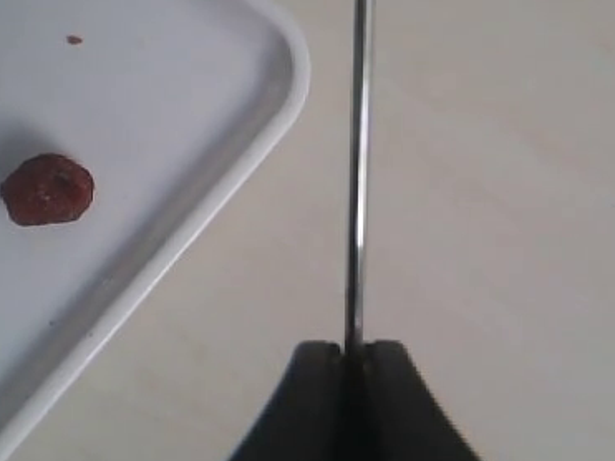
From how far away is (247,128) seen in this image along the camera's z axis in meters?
0.29

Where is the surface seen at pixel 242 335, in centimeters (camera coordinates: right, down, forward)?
(-2.2, 3.5, 28.0)

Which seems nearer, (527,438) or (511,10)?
(527,438)

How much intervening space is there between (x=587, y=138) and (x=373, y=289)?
0.09 m

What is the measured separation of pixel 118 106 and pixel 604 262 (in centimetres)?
17.9

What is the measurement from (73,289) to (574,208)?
175mm

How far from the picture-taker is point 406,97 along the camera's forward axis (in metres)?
0.29

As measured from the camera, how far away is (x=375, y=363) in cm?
10.8

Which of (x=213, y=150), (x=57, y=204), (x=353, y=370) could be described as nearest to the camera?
(x=353, y=370)

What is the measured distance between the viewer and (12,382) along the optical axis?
0.28 meters

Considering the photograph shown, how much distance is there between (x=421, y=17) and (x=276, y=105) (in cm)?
6.4

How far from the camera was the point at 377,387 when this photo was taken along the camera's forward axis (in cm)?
10.1

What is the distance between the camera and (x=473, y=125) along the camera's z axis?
290mm

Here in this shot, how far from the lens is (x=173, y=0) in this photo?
299mm

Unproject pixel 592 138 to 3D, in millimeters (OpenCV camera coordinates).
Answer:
(102, -33, 288)

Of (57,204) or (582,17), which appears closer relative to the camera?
(57,204)

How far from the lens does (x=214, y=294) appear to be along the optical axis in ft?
0.93

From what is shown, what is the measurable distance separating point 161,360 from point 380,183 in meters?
0.10

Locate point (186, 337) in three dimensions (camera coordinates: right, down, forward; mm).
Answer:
(-40, 36, 280)

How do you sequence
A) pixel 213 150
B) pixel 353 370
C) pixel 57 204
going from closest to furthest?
1. pixel 353 370
2. pixel 57 204
3. pixel 213 150

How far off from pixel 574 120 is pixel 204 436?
0.553ft

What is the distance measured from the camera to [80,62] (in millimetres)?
296

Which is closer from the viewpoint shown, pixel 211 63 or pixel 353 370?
pixel 353 370
